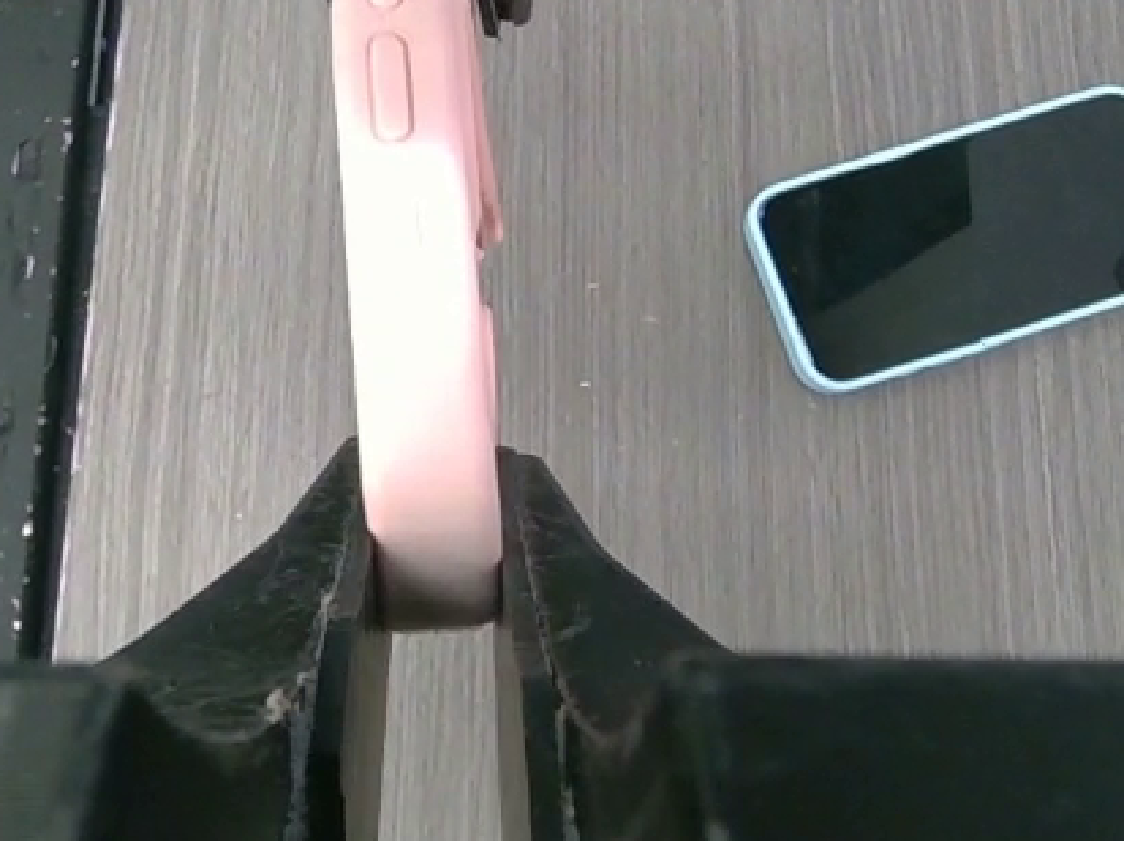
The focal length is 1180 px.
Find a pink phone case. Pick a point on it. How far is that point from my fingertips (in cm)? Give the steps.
Where the fingertips would meet: pixel (442, 471), depth ≈ 14.9 cm
Pink phone case: pixel (406, 74), depth ≈ 11.6 cm
Ahead = object depth - fingertip depth = 11.6 - 14.9 = -3.3 cm
Right of the fingertips ≈ -0.3 cm
Down from the fingertips ≈ -4.3 cm
Total distance = sqrt(ahead^2 + right^2 + down^2) = sqrt((-3.3)^2 + (-0.3)^2 + (-4.3)^2) = 5.4 cm
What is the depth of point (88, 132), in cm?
42.5
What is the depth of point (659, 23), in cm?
43.2
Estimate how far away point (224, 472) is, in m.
0.399
